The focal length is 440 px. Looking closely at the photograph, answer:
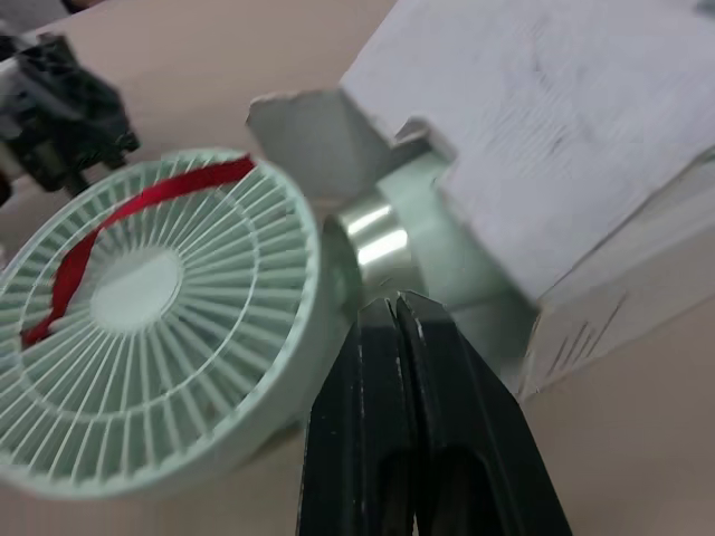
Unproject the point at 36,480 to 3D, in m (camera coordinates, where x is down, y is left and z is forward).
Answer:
(0.056, 0.085, 0.115)

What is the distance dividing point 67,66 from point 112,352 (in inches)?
6.58

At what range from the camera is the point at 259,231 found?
0.143m

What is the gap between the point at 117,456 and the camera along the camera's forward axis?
4.61 inches

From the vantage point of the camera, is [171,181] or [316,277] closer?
[316,277]

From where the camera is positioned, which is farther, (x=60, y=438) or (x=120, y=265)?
(x=120, y=265)

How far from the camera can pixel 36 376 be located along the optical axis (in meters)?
0.133

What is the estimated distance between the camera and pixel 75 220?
16.9 centimetres

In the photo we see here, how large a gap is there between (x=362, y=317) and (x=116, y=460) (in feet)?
0.286

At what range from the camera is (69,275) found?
154mm

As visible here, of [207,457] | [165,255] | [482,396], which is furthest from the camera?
[165,255]

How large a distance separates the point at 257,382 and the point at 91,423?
0.160 feet

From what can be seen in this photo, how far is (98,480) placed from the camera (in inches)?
4.47

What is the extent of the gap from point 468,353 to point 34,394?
131mm

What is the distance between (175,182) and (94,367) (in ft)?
0.224

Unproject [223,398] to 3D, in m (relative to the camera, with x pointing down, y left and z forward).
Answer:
(0.036, 0.037, 0.121)

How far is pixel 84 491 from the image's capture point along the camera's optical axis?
0.112 metres

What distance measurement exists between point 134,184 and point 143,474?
110 millimetres

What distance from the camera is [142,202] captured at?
6.25 inches

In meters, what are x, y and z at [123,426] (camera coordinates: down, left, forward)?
(0.044, 0.065, 0.120)

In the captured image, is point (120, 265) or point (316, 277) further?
point (120, 265)

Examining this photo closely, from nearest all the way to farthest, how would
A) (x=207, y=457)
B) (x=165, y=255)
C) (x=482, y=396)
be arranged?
(x=482, y=396) < (x=207, y=457) < (x=165, y=255)

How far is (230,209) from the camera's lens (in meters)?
0.152
